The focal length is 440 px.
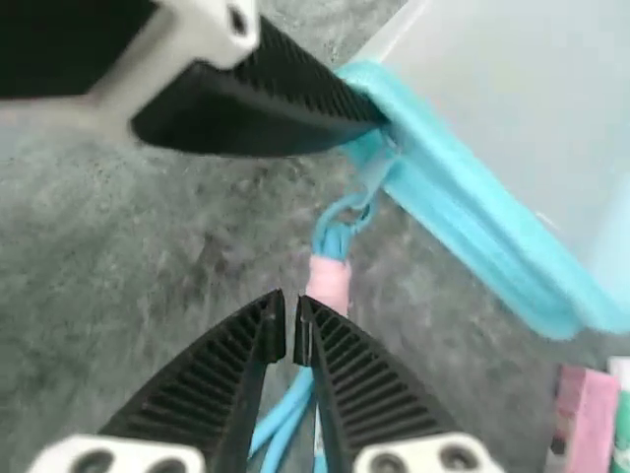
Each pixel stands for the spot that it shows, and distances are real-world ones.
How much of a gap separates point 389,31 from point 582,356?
16.9cm

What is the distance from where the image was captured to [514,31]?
218mm

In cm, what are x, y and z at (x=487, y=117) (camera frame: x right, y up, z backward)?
(7.6, 5.5, -20.7)

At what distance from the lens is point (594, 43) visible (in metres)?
0.224

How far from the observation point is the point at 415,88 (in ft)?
0.664

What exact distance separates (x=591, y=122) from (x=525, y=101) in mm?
35

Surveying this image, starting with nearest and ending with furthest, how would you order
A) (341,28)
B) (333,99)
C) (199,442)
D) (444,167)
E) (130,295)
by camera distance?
(199,442) < (333,99) < (444,167) < (130,295) < (341,28)

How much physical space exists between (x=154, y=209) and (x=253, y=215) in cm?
3.9

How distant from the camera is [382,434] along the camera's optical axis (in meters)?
0.082

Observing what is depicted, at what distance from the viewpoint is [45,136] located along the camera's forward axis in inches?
6.95

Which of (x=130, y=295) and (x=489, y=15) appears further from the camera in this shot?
(x=489, y=15)

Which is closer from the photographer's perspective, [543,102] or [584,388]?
[584,388]

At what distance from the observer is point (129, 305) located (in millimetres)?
172

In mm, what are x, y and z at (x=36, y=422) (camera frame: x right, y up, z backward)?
(-105, -67, -161)

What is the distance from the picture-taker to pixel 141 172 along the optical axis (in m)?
0.180

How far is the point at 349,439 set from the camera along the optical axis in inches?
3.20

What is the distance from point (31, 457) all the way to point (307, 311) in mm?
121

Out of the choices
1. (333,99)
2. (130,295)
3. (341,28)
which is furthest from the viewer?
(341,28)

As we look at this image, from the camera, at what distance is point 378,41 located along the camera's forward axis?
0.204m

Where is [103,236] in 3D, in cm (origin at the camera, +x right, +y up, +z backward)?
(-8.6, 0.0, -17.4)

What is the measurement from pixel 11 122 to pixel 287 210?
0.375ft

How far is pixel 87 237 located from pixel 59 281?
0.019 m

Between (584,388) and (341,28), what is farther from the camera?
(341,28)
